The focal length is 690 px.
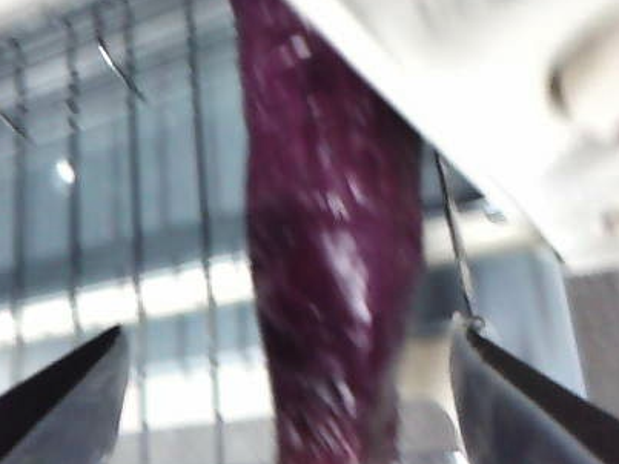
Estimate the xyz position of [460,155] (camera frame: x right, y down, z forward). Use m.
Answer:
(0.023, -0.012, 0.106)

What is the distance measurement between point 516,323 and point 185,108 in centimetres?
14.7

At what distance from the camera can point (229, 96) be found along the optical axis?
25.2 cm

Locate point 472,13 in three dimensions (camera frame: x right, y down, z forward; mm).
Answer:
(16, -21, 66)

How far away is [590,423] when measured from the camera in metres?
0.096

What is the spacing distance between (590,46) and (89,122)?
24.4cm

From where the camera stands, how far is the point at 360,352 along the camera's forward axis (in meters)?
0.128

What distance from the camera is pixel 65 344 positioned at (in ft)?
0.832

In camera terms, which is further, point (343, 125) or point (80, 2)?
point (80, 2)

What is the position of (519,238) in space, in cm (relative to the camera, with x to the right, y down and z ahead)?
(5.5, 0.2, 18.4)

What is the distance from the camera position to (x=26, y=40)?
0.976 feet

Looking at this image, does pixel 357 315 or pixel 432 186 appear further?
pixel 432 186

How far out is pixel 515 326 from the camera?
181 mm

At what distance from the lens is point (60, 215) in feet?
0.921

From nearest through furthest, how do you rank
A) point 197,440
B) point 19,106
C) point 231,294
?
point 231,294
point 197,440
point 19,106

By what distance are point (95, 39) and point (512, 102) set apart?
0.233 metres

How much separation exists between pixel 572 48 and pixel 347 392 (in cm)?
7.6

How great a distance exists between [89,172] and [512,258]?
0.570 ft

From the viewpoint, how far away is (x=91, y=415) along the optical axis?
109 millimetres

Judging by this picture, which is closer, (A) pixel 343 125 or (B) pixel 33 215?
(A) pixel 343 125

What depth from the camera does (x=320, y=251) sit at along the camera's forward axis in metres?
0.128

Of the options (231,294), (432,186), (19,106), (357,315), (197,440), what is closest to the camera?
(357,315)

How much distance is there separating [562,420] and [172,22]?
0.717 feet
